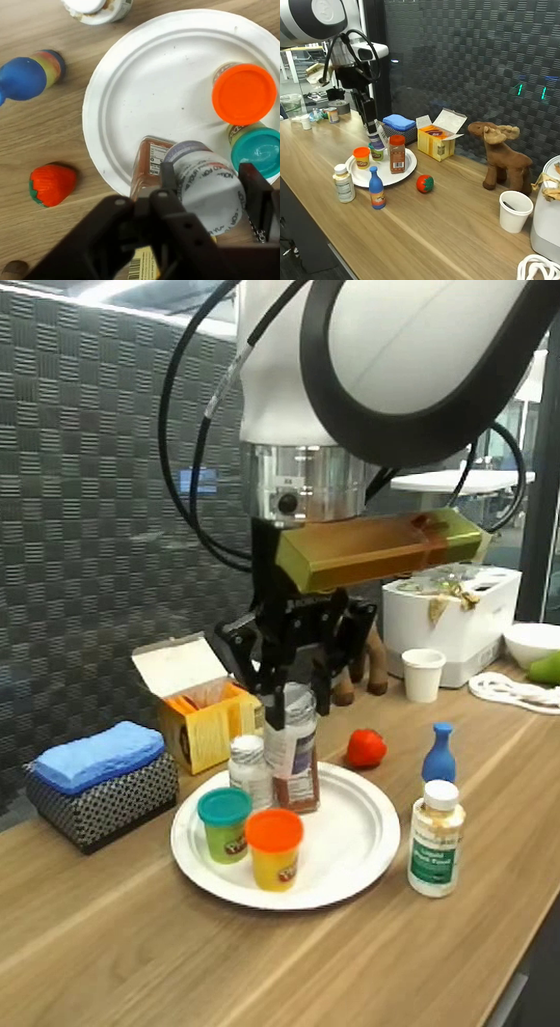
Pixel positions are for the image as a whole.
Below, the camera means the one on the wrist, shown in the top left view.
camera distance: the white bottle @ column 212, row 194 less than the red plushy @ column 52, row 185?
Yes
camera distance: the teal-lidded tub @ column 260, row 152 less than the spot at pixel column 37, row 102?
Yes
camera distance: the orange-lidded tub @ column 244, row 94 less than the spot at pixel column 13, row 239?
Yes
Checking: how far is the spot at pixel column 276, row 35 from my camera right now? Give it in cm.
It's 25.7 centimeters away.
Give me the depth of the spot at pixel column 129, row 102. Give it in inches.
Somewhere near 11.6 inches.
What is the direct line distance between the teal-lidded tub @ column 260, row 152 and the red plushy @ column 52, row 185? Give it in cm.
20.8 centimeters or so.
